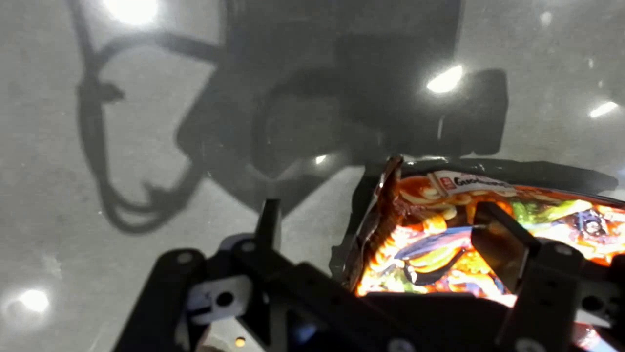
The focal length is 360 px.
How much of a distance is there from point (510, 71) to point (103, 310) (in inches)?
10.63

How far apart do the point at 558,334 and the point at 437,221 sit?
0.088m

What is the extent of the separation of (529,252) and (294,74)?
0.418ft

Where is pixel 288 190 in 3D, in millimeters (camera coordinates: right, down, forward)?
(-14, 7, 201)

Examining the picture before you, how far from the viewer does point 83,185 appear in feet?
0.625

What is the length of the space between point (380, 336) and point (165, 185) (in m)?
0.157

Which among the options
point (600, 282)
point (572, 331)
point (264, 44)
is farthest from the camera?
point (264, 44)

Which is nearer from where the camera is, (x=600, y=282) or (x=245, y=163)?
(x=600, y=282)

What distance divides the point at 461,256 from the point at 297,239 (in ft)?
0.295

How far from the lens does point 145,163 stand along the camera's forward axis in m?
0.189

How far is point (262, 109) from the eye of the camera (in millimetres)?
185

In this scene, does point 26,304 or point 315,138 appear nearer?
point 315,138

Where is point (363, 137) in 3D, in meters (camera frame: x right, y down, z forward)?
(0.027, -0.022, 0.194)

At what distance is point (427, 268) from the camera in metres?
0.175

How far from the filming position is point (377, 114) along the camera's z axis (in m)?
0.190

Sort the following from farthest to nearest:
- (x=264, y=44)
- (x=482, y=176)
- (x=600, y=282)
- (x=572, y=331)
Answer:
1. (x=482, y=176)
2. (x=264, y=44)
3. (x=600, y=282)
4. (x=572, y=331)

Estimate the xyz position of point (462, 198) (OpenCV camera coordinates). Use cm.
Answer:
(7.1, 1.0, 17.2)

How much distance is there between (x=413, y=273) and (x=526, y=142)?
0.101 meters

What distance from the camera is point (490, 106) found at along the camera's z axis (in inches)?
7.62

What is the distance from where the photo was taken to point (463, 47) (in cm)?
18.2

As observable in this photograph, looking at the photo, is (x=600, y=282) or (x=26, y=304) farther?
(x=26, y=304)

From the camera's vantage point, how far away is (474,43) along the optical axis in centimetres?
18.1

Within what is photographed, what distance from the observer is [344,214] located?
209 mm
